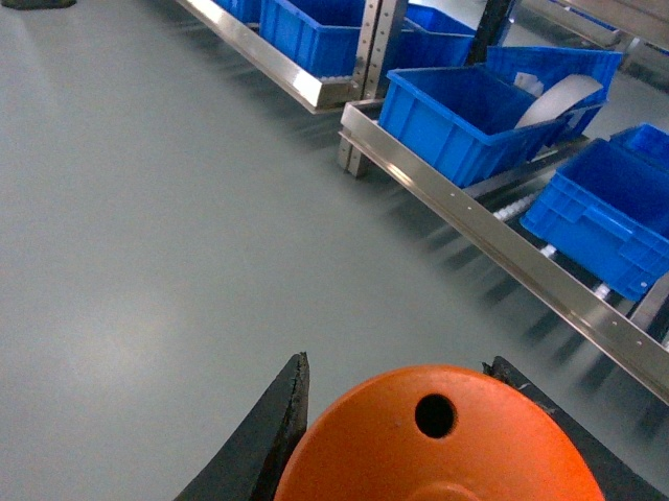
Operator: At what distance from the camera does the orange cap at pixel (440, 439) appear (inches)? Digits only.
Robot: 2.5
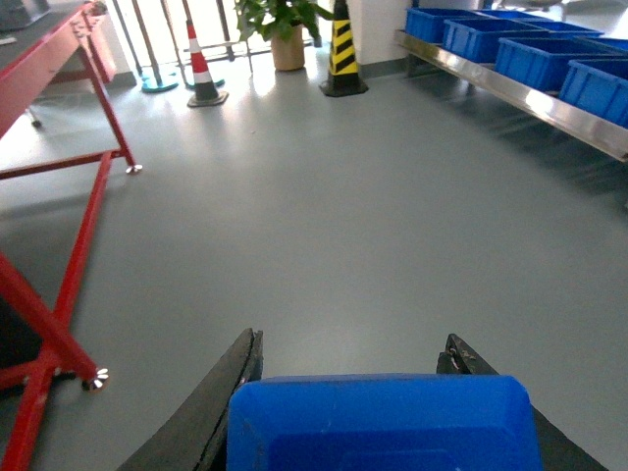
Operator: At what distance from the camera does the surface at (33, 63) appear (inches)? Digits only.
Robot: 49.7
